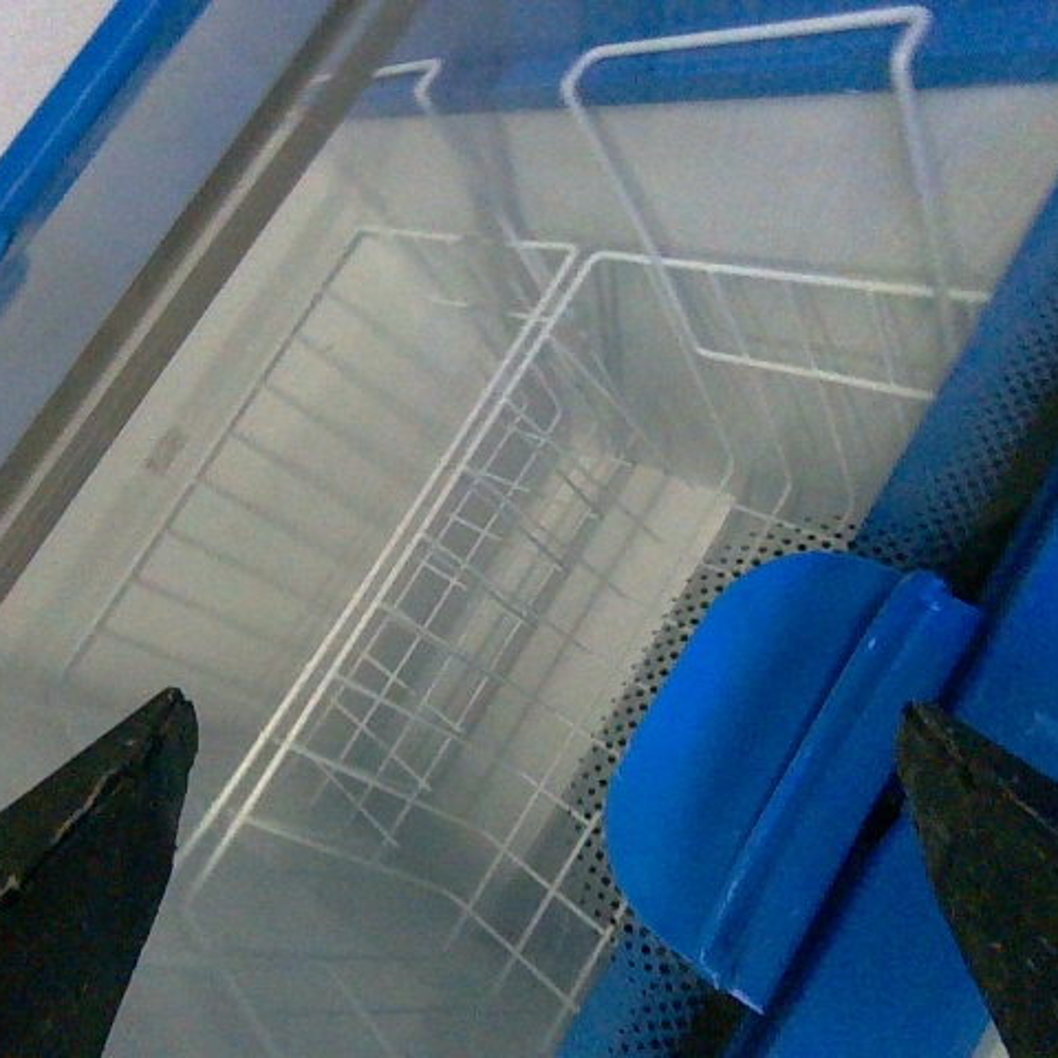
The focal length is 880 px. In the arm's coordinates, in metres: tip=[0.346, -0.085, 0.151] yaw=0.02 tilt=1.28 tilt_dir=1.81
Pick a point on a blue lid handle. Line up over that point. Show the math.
Blue lid handle: pixel (799, 770)
Spot straight below the gripper: (729, 869)
Offset right in the image ~ 0.014 m
Offset up in the image ~ 0.013 m
Image right, in the arm's axes = (cos(yaw), sin(yaw)) = (cos(0.02), sin(0.02)) = (1.000, 0.020)
Image up, in the arm's axes = (-sin(yaw), cos(yaw)) = (-0.020, 1.000)
Move = offset right * image right + offset up * image up = 0.014 * (1.000, 0.020) + 0.013 * (-0.020, 1.000) = (0.014, 0.013) m
Target = tip + move = (0.346, -0.085) + (0.014, 0.013) = (0.360, -0.072) m
Length of the move = sqrt(0.014**2 + 0.013**2) = 0.019 m
Lined up before moving (within 0.02 m)? 0.019 < 0.02, so yes
